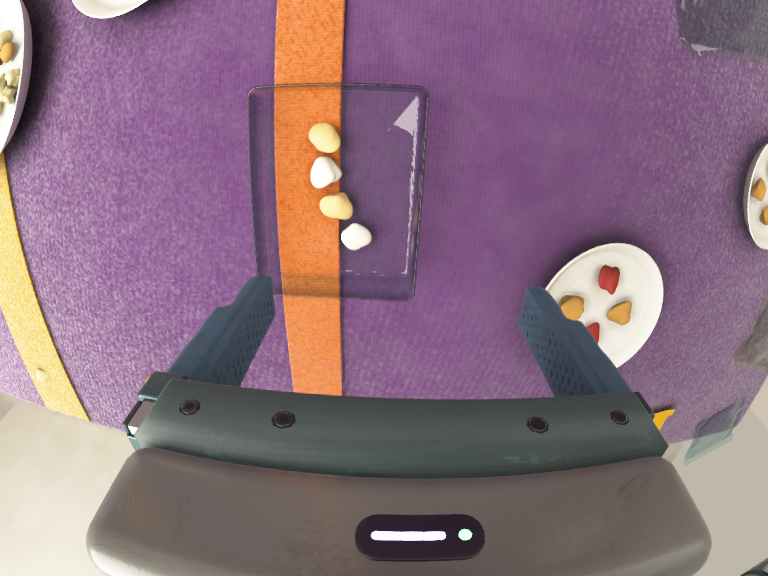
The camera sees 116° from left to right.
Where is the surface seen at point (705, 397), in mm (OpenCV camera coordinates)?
(549, 187, 463)

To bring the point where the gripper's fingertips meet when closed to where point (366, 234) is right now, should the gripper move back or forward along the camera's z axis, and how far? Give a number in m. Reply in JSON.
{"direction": "forward", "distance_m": 0.178}

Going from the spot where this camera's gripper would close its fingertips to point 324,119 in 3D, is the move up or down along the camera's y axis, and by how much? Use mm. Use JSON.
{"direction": "up", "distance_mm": 152}

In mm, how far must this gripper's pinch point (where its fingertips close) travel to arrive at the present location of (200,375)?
91

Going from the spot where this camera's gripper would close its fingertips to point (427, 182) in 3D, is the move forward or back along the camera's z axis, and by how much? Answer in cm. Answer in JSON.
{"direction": "forward", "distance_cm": 16.8}

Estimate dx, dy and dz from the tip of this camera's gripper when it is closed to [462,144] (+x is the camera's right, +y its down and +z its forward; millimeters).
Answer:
(63, -133, 152)

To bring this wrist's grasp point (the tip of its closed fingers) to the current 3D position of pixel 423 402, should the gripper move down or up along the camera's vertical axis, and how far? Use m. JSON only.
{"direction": "down", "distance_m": 0.018}

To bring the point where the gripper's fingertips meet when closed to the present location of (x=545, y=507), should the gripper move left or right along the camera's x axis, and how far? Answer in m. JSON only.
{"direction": "right", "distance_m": 0.019}

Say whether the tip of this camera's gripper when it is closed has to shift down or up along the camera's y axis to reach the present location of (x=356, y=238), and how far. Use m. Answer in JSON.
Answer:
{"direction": "up", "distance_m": 0.051}

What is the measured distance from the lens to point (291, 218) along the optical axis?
0.343m

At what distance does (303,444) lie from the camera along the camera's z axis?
63mm

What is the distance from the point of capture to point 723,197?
1.046 feet

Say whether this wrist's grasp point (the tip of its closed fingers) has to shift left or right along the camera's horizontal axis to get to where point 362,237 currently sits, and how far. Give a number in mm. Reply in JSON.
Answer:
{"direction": "left", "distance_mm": 26}

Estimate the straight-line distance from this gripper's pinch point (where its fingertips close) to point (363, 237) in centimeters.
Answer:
18.7

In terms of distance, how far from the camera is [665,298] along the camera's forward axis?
0.380 m

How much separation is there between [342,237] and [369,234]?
2.5 centimetres

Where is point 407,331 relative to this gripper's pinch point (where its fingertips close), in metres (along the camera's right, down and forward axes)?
(0.018, 0.041, 0.238)

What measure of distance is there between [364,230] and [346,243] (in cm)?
2.1

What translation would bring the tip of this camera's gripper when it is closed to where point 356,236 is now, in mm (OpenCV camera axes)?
(-31, -52, 175)

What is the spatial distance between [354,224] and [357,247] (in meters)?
0.024
